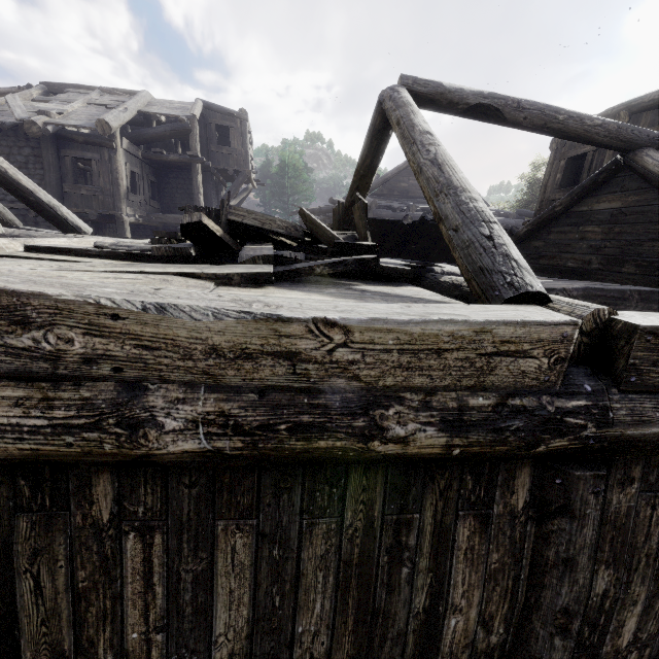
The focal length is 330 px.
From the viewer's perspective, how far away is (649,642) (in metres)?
2.44

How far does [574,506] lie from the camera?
1.96 meters

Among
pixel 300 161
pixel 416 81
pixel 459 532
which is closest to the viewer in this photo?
pixel 459 532

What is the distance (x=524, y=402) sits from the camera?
72.1 inches

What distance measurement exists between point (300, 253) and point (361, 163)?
4131 millimetres

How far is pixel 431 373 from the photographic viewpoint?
1744 mm

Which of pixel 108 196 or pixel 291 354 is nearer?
pixel 291 354

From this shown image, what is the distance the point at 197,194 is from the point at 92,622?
17.0 metres

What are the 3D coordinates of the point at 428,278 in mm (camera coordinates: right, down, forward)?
(1249, -641, 4141)

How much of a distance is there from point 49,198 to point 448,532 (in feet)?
29.6

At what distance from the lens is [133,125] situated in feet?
61.2

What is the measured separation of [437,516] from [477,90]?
22.1ft

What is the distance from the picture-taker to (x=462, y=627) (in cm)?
214

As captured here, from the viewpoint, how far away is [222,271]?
2725mm

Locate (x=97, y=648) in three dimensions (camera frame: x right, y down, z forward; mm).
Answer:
(-1297, 1780, 1841)

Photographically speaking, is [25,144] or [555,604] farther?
[25,144]

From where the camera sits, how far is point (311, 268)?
10.9ft

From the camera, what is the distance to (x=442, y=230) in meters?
3.19

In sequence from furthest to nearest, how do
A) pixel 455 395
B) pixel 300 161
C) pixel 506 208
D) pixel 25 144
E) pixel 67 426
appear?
pixel 300 161, pixel 506 208, pixel 25 144, pixel 455 395, pixel 67 426

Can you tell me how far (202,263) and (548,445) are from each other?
3644 mm

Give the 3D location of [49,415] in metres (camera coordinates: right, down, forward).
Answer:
(-1.23, 0.38, 1.45)

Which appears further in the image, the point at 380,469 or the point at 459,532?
the point at 459,532

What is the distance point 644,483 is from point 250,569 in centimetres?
253
